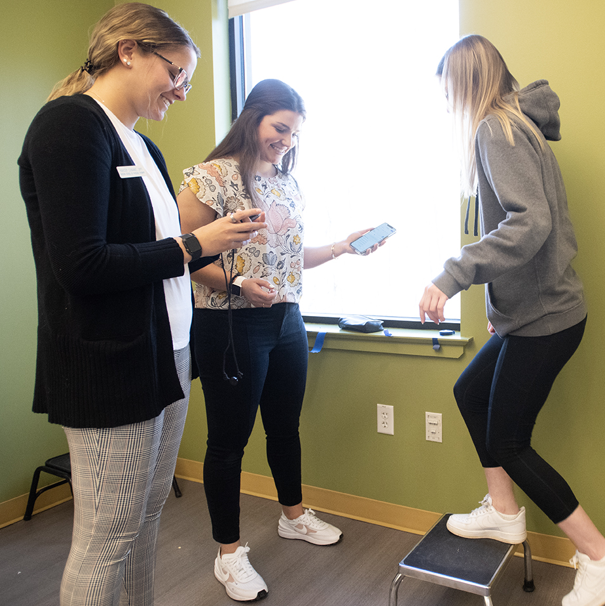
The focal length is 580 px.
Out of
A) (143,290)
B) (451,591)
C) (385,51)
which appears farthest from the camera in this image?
(385,51)

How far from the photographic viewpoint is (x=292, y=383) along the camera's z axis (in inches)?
76.0

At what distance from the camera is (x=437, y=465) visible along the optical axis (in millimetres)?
2112

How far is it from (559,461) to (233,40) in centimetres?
217

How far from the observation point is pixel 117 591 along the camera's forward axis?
3.65ft

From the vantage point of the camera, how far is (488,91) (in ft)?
4.94

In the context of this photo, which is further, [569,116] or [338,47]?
[338,47]

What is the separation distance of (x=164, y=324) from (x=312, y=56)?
172 centimetres

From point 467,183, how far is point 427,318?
43 centimetres

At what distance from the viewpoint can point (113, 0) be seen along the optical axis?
9.20ft

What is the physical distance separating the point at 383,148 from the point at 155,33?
132 centimetres

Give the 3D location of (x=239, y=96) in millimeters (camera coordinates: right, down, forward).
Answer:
(-282, -928, 2624)

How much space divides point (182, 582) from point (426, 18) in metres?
2.15

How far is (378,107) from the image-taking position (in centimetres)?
229

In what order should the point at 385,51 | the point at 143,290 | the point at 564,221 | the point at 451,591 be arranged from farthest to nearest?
1. the point at 385,51
2. the point at 451,591
3. the point at 564,221
4. the point at 143,290

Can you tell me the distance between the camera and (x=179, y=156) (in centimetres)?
267

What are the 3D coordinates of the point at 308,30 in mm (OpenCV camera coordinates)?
(26, -1140, 2437)

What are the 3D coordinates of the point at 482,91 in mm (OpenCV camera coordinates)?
(474, -557, 1513)

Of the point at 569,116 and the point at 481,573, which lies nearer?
the point at 481,573

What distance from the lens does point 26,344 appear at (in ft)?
8.07

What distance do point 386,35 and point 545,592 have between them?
6.63ft

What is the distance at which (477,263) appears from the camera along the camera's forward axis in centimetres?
135

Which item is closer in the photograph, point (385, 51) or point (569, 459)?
point (569, 459)
